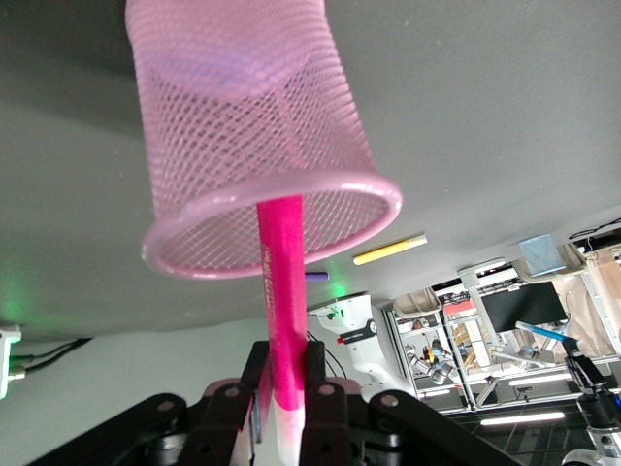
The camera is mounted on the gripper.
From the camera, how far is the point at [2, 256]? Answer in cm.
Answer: Somewhere near 30.7 cm.
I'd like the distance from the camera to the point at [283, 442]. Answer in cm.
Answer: The depth is 16.4 cm.
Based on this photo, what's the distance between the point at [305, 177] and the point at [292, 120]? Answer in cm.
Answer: The distance is about 2.0 cm.
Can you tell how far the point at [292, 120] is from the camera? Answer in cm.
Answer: It's about 10.4 cm away.
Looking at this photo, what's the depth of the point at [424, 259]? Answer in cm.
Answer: Depth: 89.0 cm.
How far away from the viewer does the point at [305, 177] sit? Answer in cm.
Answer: About 9.4 cm from the camera.
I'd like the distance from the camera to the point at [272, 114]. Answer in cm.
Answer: Roughly 10.3 cm from the viewpoint.
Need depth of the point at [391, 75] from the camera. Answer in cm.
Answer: Approximately 21.0 cm.
